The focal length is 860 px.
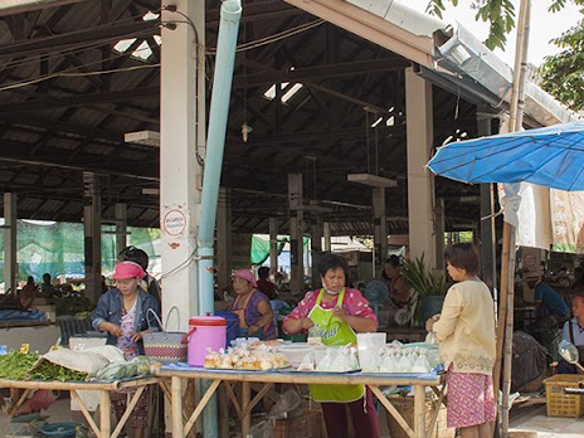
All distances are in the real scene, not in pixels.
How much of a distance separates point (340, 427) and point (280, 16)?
6009mm

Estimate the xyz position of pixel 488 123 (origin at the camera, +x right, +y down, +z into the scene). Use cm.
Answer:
(161, -78, 693)

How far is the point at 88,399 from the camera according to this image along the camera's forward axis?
831 centimetres

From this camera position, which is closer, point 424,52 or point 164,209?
point 424,52

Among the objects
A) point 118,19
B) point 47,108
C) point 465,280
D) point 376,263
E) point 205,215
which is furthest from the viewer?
point 376,263

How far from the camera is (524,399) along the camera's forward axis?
918 cm

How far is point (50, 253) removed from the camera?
23798mm

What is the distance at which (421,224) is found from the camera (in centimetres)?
1117

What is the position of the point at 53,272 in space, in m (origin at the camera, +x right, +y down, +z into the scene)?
(-6.36, 1.45, 24.29)

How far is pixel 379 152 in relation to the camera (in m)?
17.1

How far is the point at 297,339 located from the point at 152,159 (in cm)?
1090

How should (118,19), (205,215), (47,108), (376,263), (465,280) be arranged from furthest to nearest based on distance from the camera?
(376,263) > (47,108) > (118,19) > (205,215) > (465,280)

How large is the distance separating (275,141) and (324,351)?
9807 millimetres

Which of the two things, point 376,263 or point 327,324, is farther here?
point 376,263

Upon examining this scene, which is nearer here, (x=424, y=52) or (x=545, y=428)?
(x=424, y=52)

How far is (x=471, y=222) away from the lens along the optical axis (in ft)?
88.9

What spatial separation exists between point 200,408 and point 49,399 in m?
2.28

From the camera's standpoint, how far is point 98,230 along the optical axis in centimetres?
2015

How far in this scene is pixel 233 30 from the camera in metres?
6.44

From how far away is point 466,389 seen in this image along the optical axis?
17.7ft

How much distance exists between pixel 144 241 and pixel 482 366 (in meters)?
25.0

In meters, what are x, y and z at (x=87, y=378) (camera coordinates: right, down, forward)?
(-1.41, 1.11, 6.26)

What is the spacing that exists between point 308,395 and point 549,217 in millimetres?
3088
